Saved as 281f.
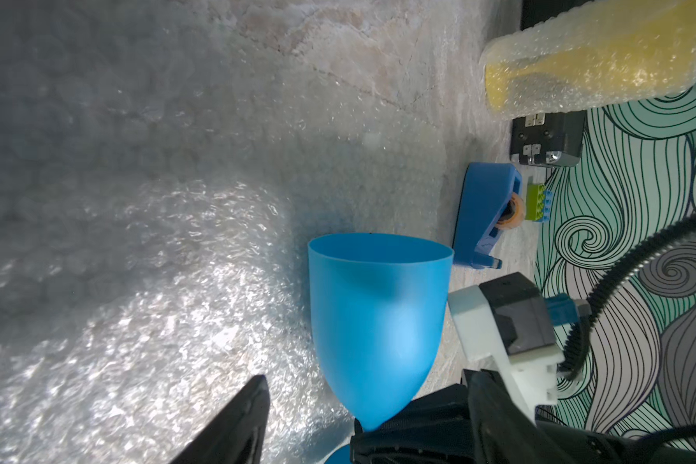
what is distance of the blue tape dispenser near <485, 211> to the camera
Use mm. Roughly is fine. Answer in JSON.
{"result_mm": 283}
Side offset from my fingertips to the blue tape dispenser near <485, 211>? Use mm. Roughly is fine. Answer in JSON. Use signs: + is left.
{"left_mm": -126}
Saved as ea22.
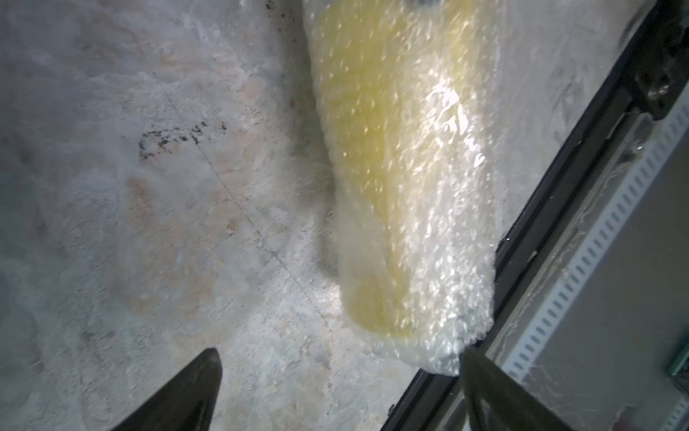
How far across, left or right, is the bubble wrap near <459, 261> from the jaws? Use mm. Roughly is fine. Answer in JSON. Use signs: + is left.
{"left_mm": -64}
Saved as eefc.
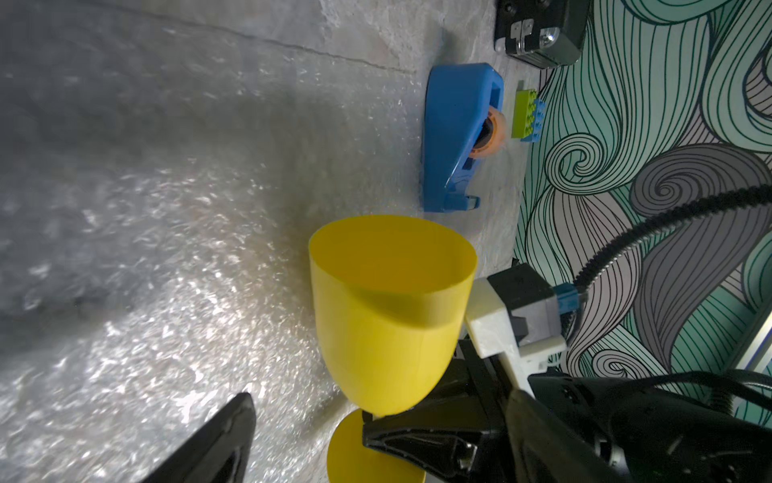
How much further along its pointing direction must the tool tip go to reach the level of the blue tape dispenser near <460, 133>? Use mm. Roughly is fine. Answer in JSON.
{"result_mm": 170}
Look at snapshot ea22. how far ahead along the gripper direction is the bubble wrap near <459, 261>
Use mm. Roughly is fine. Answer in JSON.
{"result_mm": 45}
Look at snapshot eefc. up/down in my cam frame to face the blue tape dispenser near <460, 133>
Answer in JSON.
{"result": "up"}
